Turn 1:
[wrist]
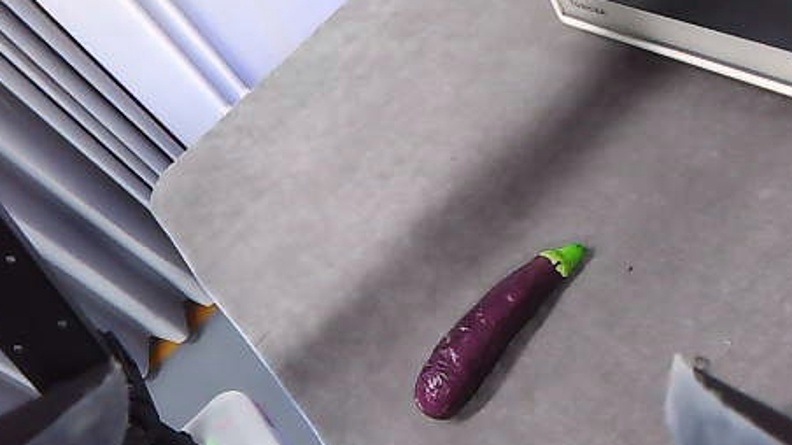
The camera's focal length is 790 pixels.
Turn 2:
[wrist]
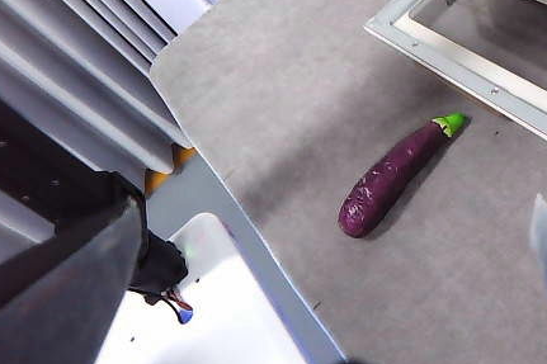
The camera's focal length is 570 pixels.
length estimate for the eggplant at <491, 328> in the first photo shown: 16cm.
